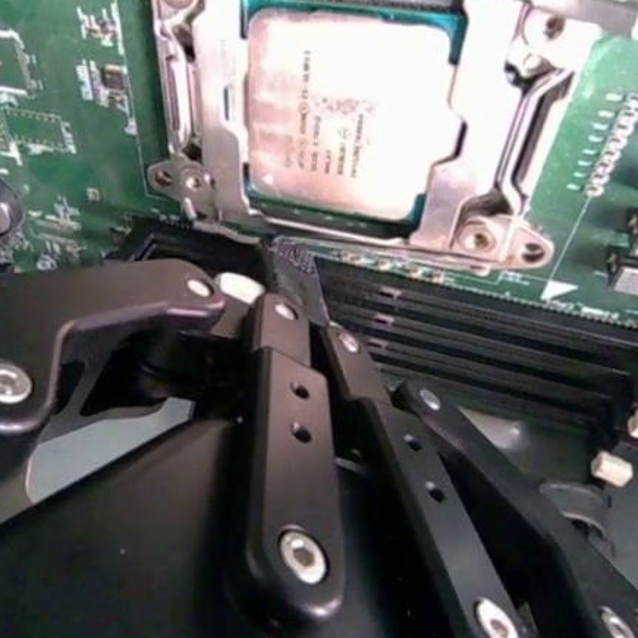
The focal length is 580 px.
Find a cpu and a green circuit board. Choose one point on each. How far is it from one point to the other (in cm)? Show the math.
Cpu: at (355, 119), depth ≈ 11.9 cm
Green circuit board: at (34, 119), depth ≈ 16.3 cm
Difference in the image plane ≈ 8.3 cm
Depth difference = 16.3 − 11.9 = 4.4 cm
Distance = √(difference in the image plane² + depth difference²) = √(8.3² + 4.4²) = 9.4 cm
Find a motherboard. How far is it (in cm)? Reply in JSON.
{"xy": [49, 88], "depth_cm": 15.3}
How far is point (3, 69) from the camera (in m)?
0.154
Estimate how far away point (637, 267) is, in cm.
12.0
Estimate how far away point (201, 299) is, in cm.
10.8
